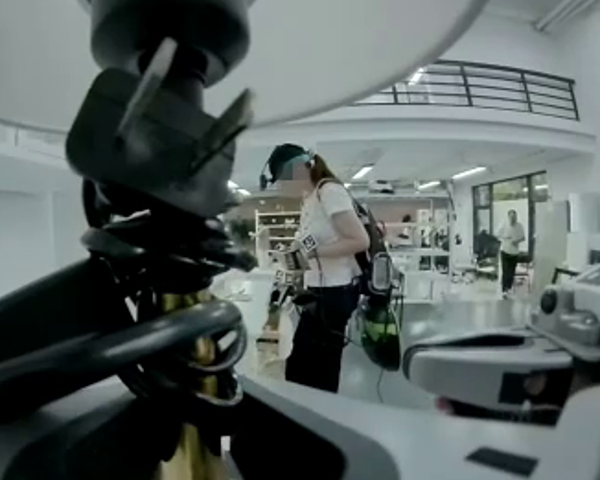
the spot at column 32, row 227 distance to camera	14 in.
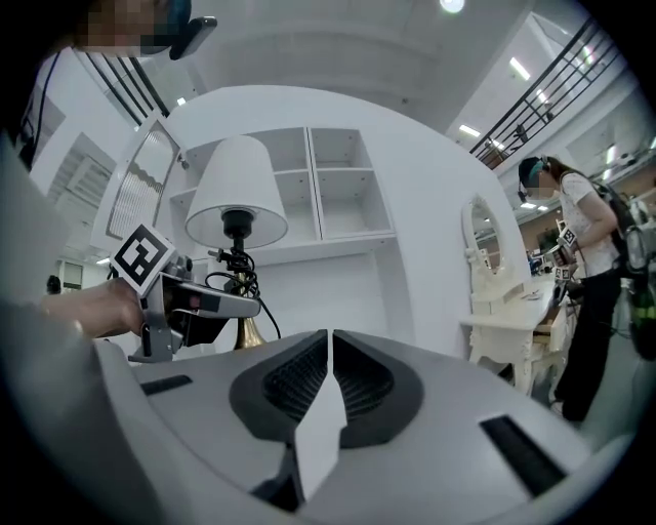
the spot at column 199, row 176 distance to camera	26 in.
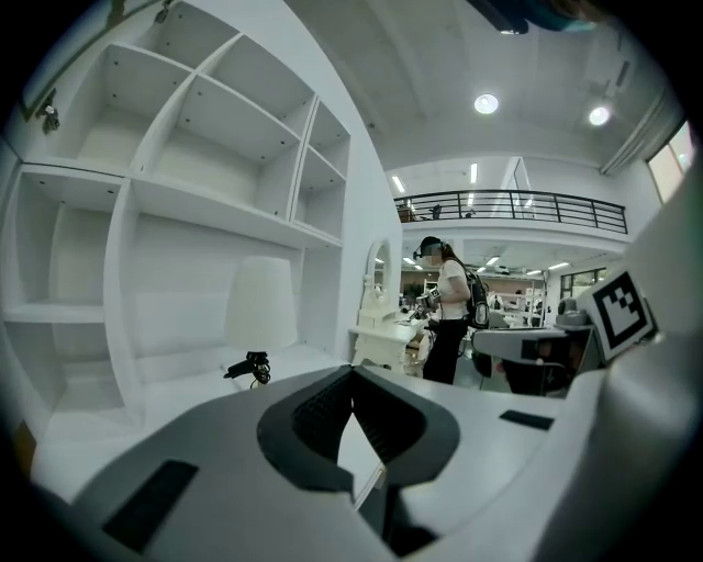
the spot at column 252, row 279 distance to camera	10 in.
